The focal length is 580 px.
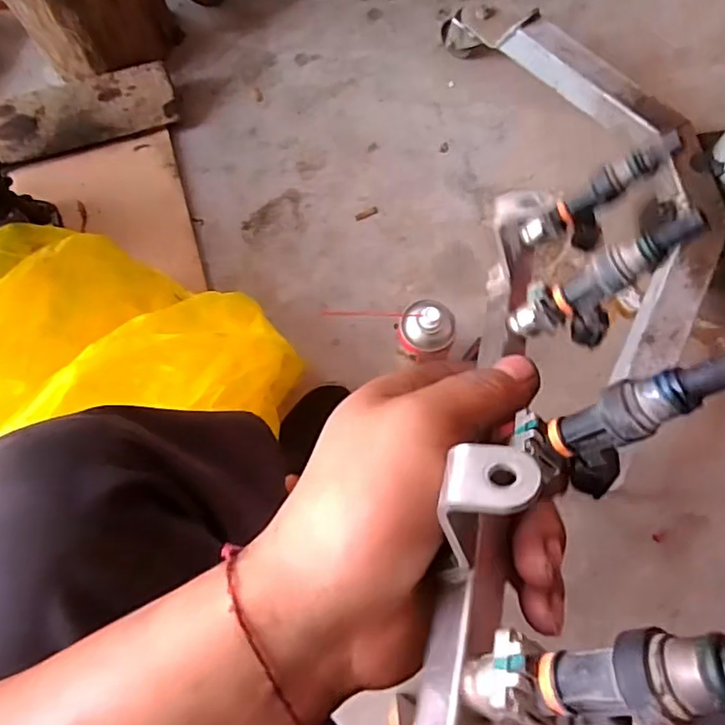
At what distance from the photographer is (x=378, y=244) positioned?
0.84m

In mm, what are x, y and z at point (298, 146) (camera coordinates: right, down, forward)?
(-103, -349, 919)

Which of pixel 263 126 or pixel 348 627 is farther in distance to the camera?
pixel 263 126

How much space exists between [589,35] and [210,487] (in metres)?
1.07

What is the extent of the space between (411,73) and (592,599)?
2.720 feet

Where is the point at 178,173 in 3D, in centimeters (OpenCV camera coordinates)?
(-29.8, -30.6, 91.9)

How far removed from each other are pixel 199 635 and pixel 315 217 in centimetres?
76.4

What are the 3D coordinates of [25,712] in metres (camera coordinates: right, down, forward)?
(-0.105, 0.108, 0.185)

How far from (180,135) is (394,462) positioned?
92.1cm

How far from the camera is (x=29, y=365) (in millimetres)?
634

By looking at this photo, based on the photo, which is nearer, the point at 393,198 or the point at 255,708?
the point at 255,708

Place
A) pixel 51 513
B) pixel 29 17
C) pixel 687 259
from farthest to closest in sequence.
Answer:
pixel 29 17
pixel 687 259
pixel 51 513

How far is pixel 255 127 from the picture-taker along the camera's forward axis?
37.24 inches

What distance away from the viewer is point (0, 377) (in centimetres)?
61.7

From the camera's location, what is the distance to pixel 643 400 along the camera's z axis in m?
0.17

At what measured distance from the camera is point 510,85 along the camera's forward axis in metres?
0.93

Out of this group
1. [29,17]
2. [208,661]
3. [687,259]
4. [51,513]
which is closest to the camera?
[208,661]

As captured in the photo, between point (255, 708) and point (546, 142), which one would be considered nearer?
point (255, 708)

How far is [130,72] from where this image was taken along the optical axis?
89.9cm

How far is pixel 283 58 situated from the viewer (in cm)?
98.0

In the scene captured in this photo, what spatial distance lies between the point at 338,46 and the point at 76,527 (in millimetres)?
964

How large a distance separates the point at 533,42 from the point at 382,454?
82.9 centimetres

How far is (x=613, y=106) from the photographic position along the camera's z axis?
0.78m
